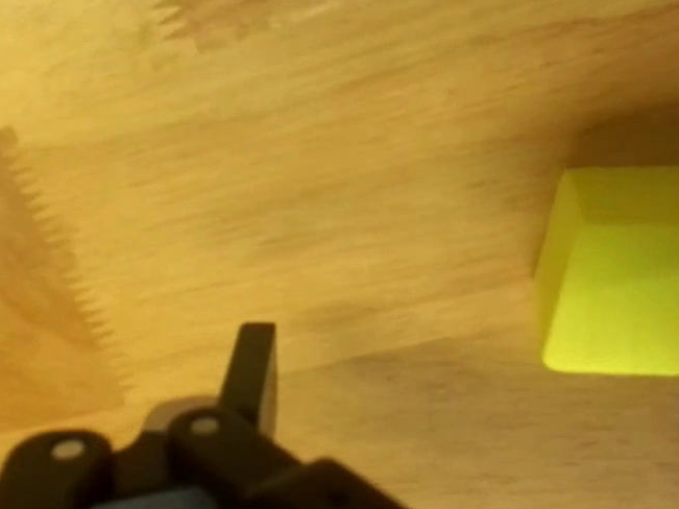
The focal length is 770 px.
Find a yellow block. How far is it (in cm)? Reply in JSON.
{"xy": [654, 237], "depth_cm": 12.8}
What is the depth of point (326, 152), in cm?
16.5
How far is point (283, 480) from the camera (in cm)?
9.5
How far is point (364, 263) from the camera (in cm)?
17.3
